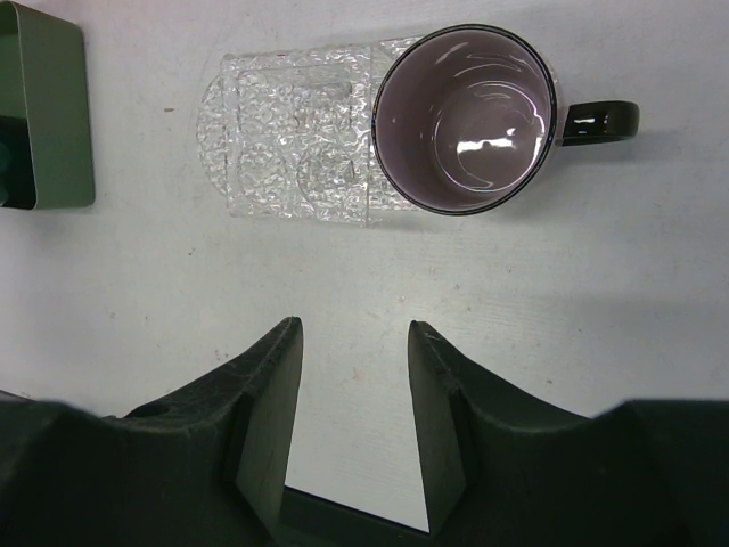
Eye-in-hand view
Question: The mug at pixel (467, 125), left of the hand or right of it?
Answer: right

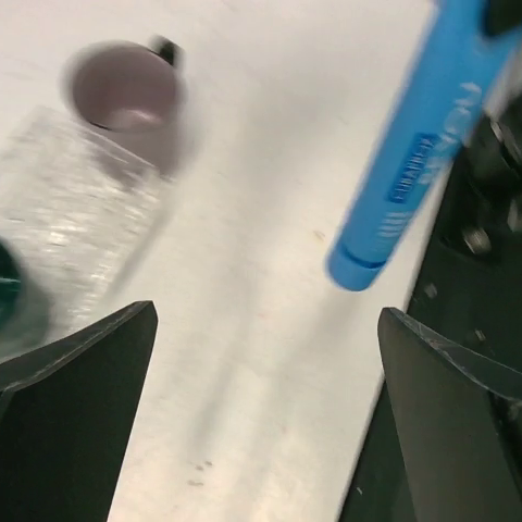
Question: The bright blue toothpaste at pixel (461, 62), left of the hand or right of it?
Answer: right

